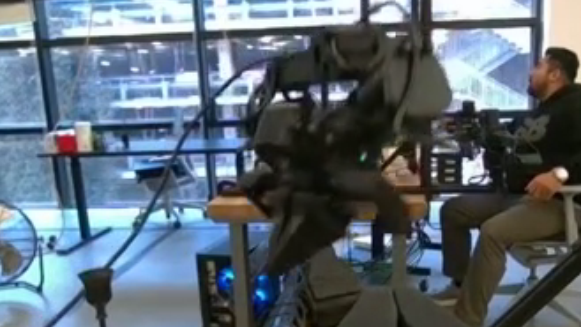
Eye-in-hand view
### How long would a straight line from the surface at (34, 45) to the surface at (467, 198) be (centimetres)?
373.8

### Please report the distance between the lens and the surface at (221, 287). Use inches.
109.1

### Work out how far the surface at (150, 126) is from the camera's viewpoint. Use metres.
4.726

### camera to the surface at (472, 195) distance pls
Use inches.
107.9

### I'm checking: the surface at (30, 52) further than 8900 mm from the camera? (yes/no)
no

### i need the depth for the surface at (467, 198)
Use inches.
108.1

